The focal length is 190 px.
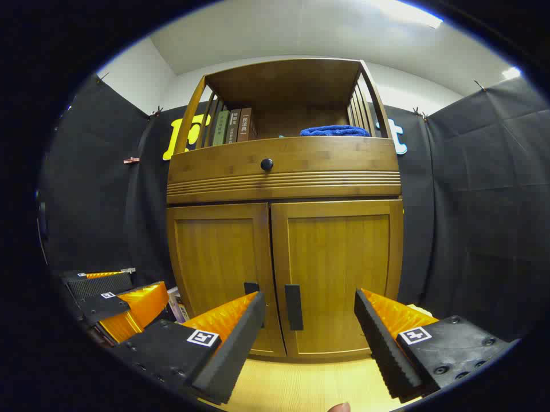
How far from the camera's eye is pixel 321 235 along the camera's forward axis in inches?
13.78

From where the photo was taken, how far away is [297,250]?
14.04 inches

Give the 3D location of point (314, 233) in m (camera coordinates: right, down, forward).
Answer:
(0.078, 0.061, 0.352)

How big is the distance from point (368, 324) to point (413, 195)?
128.9 centimetres

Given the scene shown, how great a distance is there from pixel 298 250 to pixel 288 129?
778mm

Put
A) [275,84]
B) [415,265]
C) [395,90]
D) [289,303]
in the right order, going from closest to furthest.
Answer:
[289,303] < [275,84] < [415,265] < [395,90]

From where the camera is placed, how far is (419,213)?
940 millimetres

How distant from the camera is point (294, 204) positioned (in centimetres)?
36.2

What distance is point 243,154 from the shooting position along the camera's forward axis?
399 mm

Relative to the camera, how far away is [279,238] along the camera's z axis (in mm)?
363

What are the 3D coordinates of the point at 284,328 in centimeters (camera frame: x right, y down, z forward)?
(0.7, 33.0, 35.0)

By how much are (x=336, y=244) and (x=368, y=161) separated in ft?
0.706

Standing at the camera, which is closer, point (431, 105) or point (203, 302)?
point (203, 302)

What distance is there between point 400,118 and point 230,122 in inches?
52.41

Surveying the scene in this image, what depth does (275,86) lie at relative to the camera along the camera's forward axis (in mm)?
648

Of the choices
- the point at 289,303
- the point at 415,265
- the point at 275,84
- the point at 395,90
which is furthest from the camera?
the point at 395,90

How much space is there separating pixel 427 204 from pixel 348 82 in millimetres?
962

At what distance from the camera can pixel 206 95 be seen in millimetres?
1175

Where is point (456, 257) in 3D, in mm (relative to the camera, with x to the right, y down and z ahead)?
(1065, 358, 653)

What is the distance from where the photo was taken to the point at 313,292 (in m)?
0.346

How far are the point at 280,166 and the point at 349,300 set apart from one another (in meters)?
0.365

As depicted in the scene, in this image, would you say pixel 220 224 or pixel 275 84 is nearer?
pixel 220 224

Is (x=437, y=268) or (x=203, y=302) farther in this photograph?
(x=437, y=268)
